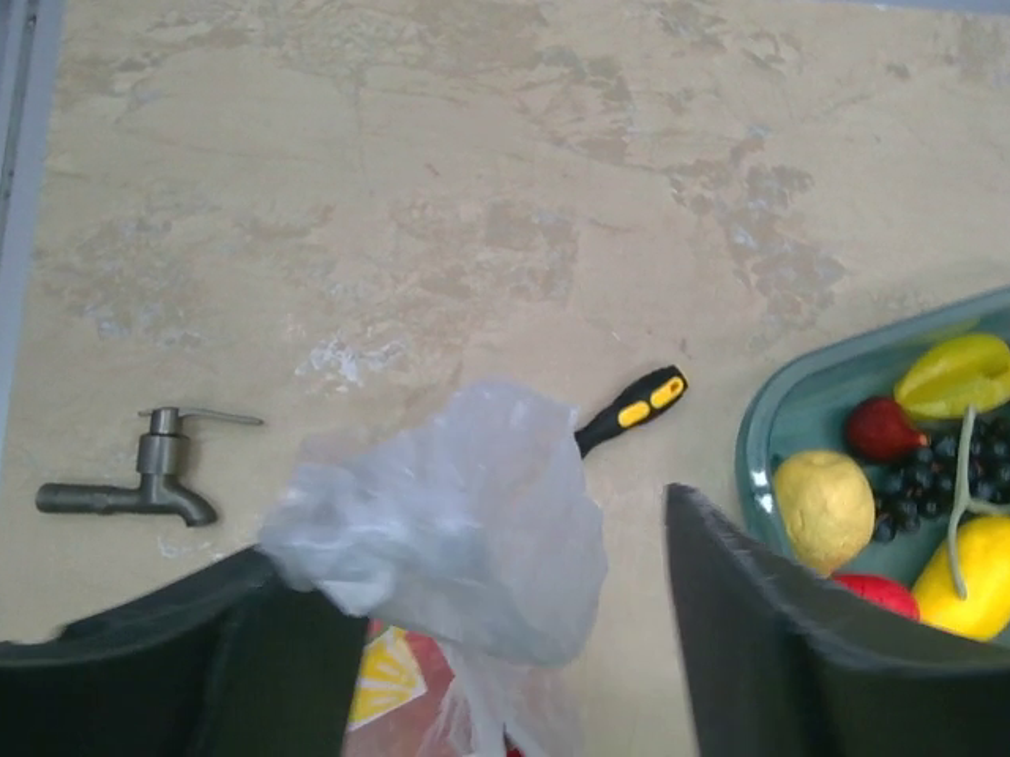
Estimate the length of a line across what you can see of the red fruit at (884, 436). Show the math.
Real size ≈ 4.7 cm
Edge pixels: (857, 405), (901, 457)
Size in pixels = √((901 - 857)² + (457 - 405)²) = 68 px
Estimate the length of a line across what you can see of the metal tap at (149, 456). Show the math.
Real size ≈ 6.7 cm
Edge pixels: (144, 513), (154, 410)
Size in pixels = √((154 - 144)² + (513 - 410)²) = 103 px
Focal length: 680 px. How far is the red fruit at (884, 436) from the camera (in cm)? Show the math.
Distance from the camera = focal length × real size / size in pixels = 680 × 4.7 / 68 = 47.0 cm
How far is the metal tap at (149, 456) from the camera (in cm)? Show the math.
Distance from the camera = focal length × real size / size in pixels = 680 × 6.7 / 103 = 44.2 cm
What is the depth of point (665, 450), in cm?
50.6
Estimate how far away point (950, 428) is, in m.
0.510
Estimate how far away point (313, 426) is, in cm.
47.4
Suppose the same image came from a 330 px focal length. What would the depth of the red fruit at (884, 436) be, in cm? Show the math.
Distance from the camera = focal length × real size / size in pixels = 330 × 4.7 / 68 = 22.8 cm
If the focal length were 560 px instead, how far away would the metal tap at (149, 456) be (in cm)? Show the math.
Distance from the camera = focal length × real size / size in pixels = 560 × 6.7 / 103 = 36.4 cm
